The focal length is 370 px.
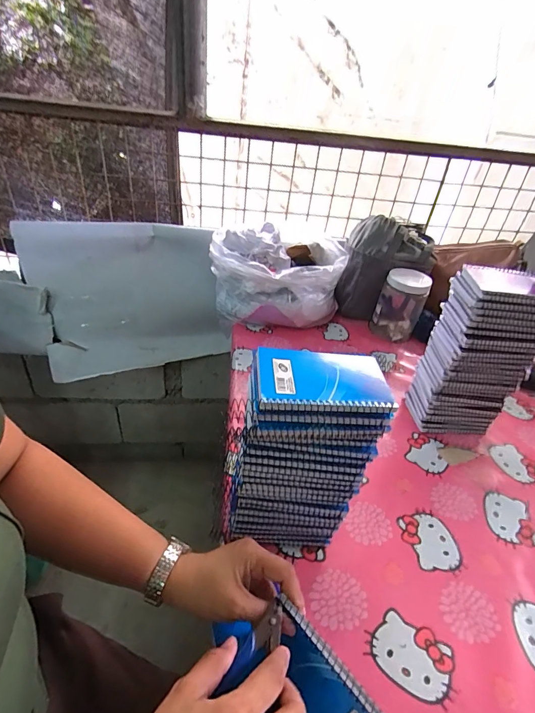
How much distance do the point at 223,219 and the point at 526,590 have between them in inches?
36.27

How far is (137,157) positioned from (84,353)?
21.05 inches

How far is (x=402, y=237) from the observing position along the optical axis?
87.2cm

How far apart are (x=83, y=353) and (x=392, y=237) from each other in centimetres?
86.1

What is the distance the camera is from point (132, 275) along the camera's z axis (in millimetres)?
987

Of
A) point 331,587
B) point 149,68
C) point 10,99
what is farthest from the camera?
point 149,68

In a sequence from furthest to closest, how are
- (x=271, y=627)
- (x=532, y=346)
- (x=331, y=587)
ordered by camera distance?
(x=532, y=346) > (x=331, y=587) > (x=271, y=627)

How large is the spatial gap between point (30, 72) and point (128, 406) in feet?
2.957

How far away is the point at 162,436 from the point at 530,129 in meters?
2.519

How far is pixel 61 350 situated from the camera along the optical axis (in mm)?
1010

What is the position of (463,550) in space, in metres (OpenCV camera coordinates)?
(0.266, 0.264, 0.509)

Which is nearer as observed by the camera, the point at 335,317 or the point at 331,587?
the point at 331,587

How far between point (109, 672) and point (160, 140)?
1.051 meters

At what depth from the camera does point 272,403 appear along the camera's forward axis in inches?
13.45

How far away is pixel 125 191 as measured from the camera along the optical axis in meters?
0.914

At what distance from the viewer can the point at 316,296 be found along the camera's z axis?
2.804ft

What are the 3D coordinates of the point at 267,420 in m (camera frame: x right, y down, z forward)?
(0.000, 0.060, 0.347)

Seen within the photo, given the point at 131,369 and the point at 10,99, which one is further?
the point at 131,369

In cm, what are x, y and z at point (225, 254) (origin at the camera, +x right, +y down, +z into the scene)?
(-9.5, -22.8, 82.2)

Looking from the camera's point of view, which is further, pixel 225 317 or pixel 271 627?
pixel 225 317

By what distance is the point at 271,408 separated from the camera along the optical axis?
0.344m

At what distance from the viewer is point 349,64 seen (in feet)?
4.891

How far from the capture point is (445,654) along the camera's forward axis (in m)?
0.416
